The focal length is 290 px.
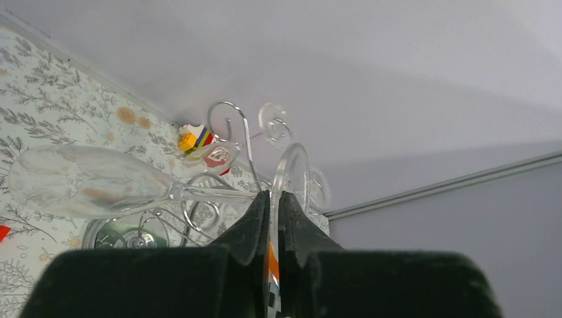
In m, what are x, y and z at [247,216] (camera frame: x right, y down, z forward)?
(-0.013, 0.020, 0.105)

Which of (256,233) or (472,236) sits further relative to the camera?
(472,236)

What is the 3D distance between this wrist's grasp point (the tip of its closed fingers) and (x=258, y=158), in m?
0.696

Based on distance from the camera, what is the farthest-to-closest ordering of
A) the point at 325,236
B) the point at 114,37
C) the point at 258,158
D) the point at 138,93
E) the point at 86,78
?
the point at 258,158 > the point at 138,93 > the point at 86,78 > the point at 114,37 > the point at 325,236

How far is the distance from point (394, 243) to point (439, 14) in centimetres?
78.0

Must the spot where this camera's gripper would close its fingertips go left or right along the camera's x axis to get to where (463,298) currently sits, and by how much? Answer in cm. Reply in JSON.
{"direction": "right", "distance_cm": 2.1}

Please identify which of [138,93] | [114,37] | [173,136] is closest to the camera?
[114,37]

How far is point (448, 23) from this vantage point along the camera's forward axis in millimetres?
493

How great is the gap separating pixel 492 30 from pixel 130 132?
2.356ft

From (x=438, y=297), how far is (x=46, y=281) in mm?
43

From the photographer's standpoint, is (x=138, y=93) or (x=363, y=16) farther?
(x=138, y=93)

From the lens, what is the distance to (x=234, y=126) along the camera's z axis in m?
0.722

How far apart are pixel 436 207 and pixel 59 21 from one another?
3.670ft

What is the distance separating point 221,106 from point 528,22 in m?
0.608

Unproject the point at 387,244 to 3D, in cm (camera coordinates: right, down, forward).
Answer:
(38.3, 30.2, 103.4)

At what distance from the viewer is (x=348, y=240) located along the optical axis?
1.133 m

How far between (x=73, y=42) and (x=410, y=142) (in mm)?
806

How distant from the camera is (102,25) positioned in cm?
49.2

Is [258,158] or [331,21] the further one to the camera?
[258,158]

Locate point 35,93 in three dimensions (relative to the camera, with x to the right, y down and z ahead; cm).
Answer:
(-41.0, -11.3, 46.8)

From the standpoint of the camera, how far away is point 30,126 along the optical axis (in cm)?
44.7

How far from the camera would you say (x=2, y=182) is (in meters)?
0.400

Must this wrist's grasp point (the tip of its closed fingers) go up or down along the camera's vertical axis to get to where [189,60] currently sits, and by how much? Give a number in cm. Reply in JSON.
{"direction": "up", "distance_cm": 21.6}

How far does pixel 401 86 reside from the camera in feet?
2.021

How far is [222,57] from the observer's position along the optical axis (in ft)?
1.797

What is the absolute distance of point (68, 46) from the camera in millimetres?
530

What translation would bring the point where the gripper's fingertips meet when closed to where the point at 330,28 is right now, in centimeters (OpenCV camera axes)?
(8.6, -25.3, 34.7)
